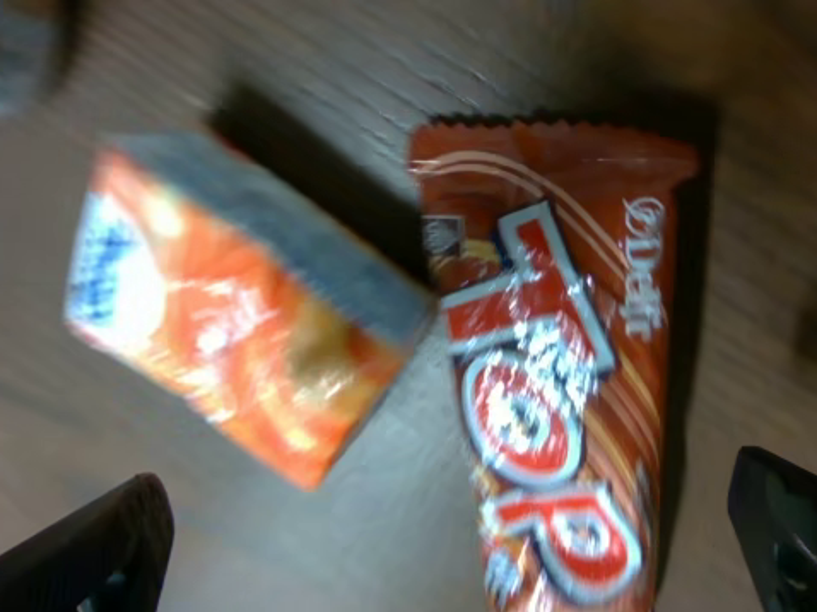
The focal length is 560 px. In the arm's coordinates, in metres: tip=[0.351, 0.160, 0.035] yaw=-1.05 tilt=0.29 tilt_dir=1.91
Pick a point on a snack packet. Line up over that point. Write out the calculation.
Snack packet: at (233, 293)
Spot straight below the gripper: (467, 434)
Error right in the image ≈ -0.047 m
Error up in the image ≈ 0.029 m
Image right, in the arm's axes = (cos(yaw), sin(yaw)) = (cos(-1.05), sin(-1.05)) = (0.498, -0.867)
Image up, in the arm's axes = (-sin(yaw), cos(yaw)) = (0.867, 0.498)
Move = error right × image right + error up × image up = -0.047 × (0.498, -0.867) + 0.029 × (0.867, 0.498) = (0.002, 0.055) m
New position = tip + move = (0.351, 0.160) + (0.002, 0.055) = (0.353, 0.215) m
Length of the move = √(0.002² + 0.055²) = 0.055 m
Lined up already (within 0.02 m)? 0.055 ≥ 0.02, so no
